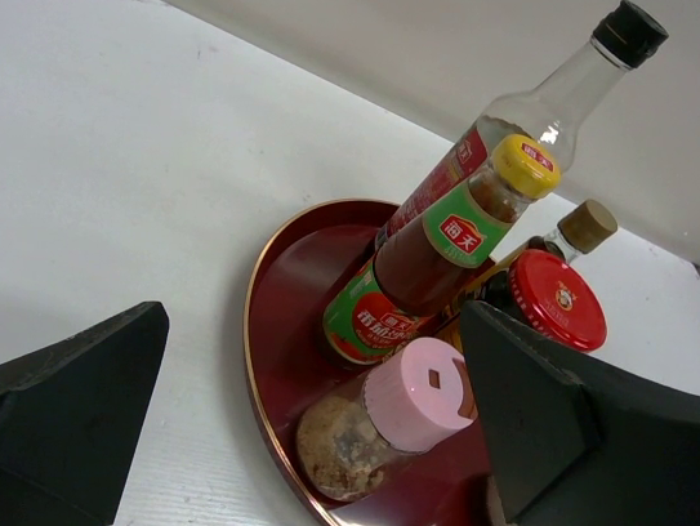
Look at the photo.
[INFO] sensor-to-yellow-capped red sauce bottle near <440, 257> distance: 26.6 centimeters
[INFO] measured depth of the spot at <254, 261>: 37.1 centimeters
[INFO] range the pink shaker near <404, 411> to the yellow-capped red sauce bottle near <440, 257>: 8.2 centimeters
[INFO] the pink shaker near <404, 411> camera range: 23.3 centimeters
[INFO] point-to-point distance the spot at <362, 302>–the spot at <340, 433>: 7.8 centimeters
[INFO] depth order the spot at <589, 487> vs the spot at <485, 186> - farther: the spot at <485, 186>
